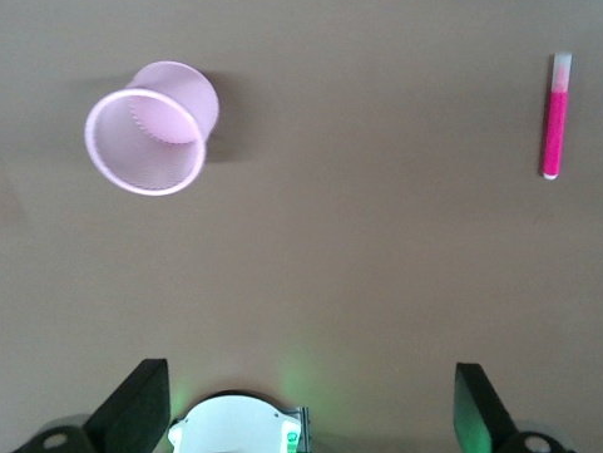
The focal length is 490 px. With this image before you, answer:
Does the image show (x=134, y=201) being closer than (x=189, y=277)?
Yes

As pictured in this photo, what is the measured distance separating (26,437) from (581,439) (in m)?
0.848

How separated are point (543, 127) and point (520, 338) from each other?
11.93 inches

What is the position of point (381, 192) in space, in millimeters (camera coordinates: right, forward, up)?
(87, 520, 37)

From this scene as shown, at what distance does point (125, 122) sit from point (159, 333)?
292 millimetres

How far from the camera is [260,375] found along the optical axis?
2.205ft

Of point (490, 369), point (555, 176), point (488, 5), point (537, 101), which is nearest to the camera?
point (488, 5)

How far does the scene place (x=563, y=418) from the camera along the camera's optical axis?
730 millimetres

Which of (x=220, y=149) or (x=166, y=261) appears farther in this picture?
(x=166, y=261)

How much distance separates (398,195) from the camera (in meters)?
0.521

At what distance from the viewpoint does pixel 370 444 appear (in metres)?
0.758

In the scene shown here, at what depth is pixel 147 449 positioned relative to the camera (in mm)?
141

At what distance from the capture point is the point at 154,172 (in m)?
0.439

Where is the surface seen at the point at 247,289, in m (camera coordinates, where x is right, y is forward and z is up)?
(-0.063, 0.592, -0.074)

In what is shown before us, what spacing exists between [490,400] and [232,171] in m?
0.416

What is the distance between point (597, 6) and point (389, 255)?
1.068 feet

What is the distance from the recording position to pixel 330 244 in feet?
1.825

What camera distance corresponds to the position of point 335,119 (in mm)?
477

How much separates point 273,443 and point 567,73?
57.7cm

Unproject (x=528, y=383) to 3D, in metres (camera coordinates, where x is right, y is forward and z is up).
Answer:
(0.329, 0.686, -0.228)

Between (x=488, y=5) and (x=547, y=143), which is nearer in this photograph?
(x=488, y=5)

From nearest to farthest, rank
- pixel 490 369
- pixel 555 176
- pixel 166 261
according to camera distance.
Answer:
pixel 555 176
pixel 166 261
pixel 490 369

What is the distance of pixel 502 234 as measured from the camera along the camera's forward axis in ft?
1.800
